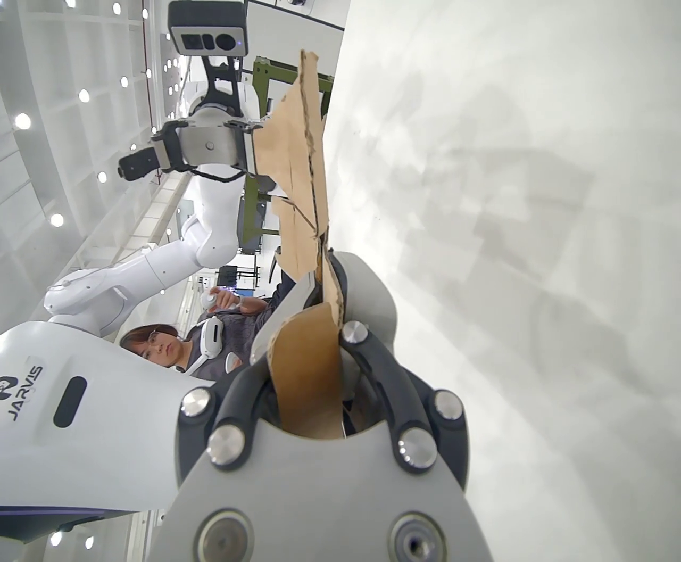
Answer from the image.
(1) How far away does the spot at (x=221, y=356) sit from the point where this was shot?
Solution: 101.3 centimeters.
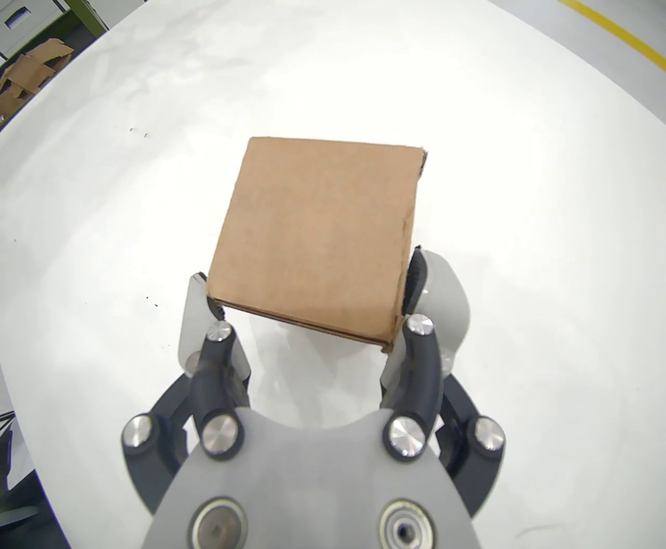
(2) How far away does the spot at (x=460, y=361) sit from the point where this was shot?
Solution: 15.2 centimeters.
